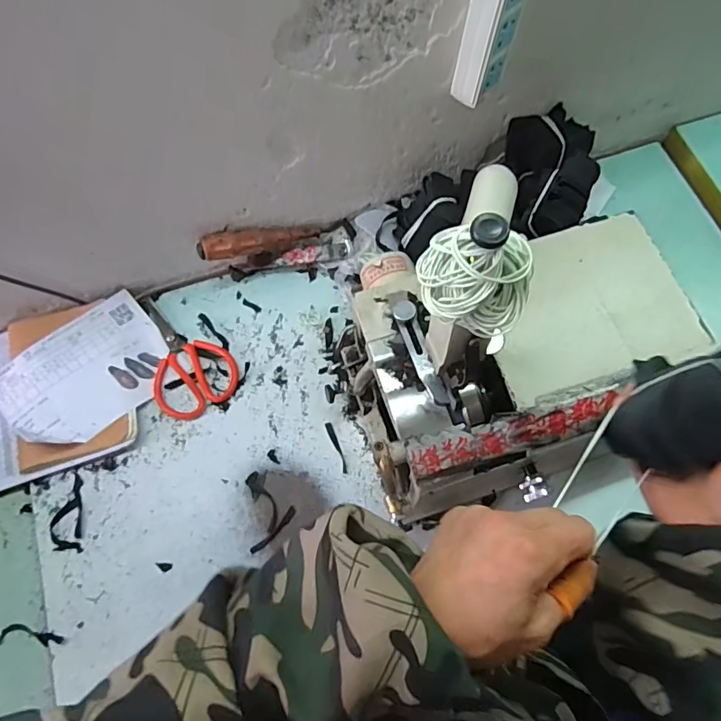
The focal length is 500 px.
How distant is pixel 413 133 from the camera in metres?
0.621

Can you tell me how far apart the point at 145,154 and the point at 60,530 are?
18.19 inches

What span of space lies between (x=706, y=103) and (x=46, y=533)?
3.518 ft

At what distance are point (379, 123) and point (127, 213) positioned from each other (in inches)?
13.27

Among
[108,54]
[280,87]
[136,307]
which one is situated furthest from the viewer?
[136,307]

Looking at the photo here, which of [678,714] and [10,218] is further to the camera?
[10,218]

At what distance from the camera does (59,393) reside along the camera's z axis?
2.108 ft

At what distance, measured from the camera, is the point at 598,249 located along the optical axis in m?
0.542

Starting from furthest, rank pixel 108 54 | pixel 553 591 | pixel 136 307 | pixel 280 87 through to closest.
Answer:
pixel 136 307
pixel 108 54
pixel 280 87
pixel 553 591

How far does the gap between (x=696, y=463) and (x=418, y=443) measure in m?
0.237

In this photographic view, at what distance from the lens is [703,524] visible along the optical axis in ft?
0.923

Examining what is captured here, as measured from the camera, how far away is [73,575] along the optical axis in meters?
0.576

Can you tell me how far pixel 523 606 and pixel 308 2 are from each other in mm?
498

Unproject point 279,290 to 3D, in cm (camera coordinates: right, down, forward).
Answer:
(-11.3, -9.7, 71.5)

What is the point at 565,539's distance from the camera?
25.2 cm

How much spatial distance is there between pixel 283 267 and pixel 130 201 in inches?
8.01

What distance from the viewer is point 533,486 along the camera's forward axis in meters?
0.541

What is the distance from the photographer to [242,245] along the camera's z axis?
663mm

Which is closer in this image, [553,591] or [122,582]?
[553,591]

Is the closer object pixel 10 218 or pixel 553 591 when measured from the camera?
pixel 553 591

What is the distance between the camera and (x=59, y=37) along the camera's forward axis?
1.816 feet

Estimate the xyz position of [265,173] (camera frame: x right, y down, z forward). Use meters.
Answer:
(-0.110, -0.218, 0.605)

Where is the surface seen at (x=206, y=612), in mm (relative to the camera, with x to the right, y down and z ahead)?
(-94, 156, 303)
